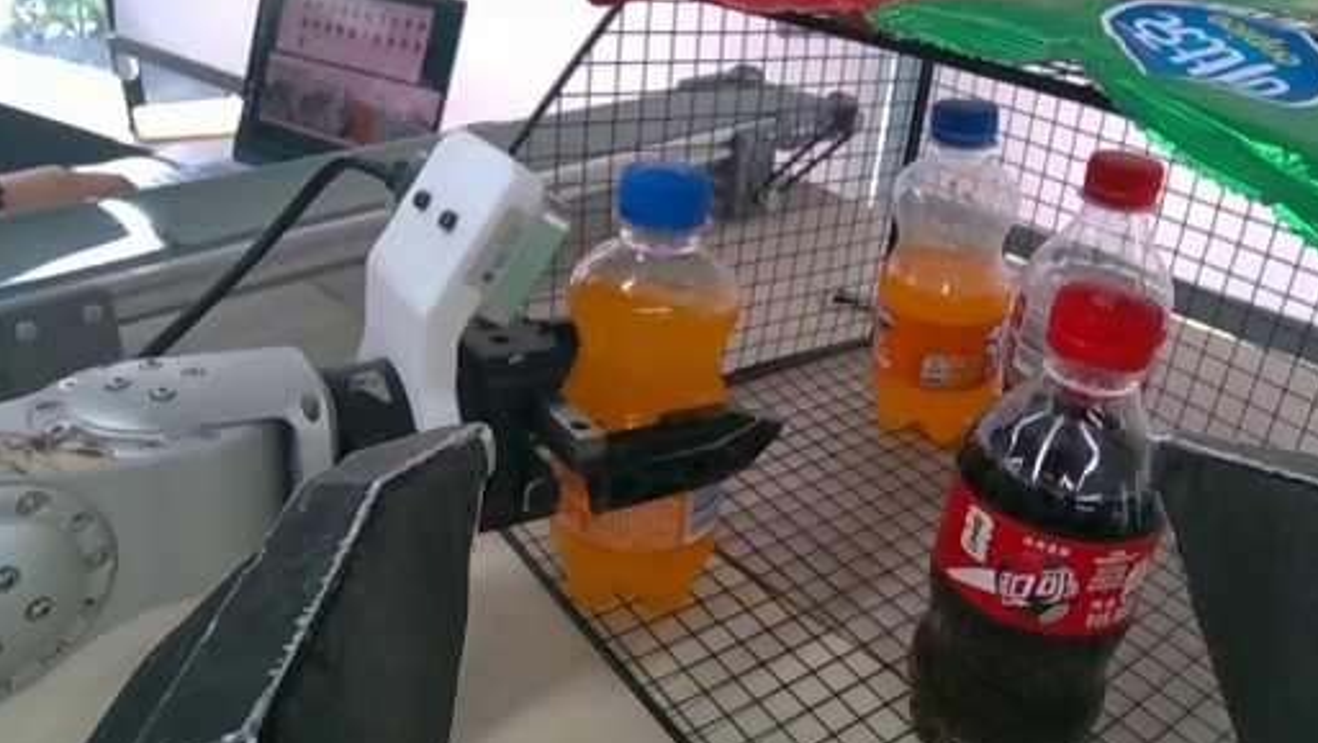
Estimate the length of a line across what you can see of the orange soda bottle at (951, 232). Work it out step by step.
Real span ≈ 15.1 cm
Opposite edges: (929, 436), (966, 102)
Apparent span = sqrt((966 - 929)^2 + (436 - 102)^2) = 336 px
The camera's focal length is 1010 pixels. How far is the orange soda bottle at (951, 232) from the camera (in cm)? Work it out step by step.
Depth = focal length * real span / apparent span = 1010 * 15.1 / 336 = 45.4 cm
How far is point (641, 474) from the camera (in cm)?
29.8
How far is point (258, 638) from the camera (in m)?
0.063
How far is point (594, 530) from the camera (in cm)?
34.9
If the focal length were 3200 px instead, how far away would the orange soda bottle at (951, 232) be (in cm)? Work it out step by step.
Depth = focal length * real span / apparent span = 3200 * 15.1 / 336 = 143.8 cm
